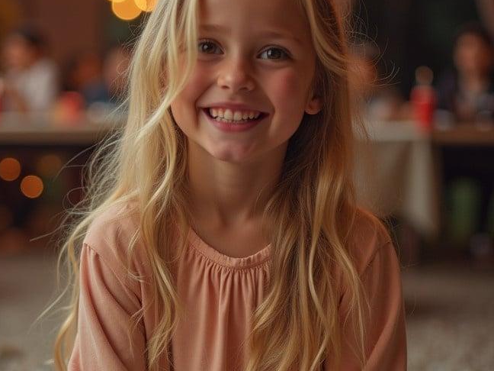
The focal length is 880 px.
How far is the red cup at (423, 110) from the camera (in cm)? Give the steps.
Opposite edges: (424, 85), (424, 129)
Real size ≈ 20.3 cm
Size in pixels = 129 − 85 = 44 px
Depth = focal length × real size ÷ size in pixels = 880 × 20.3 ÷ 44 = 406.0 cm
